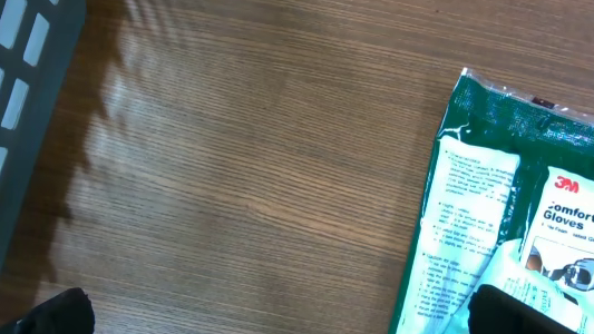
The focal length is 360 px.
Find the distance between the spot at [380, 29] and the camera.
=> 258 millimetres
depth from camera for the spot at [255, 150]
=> 242 millimetres
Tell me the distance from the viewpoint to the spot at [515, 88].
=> 260 millimetres
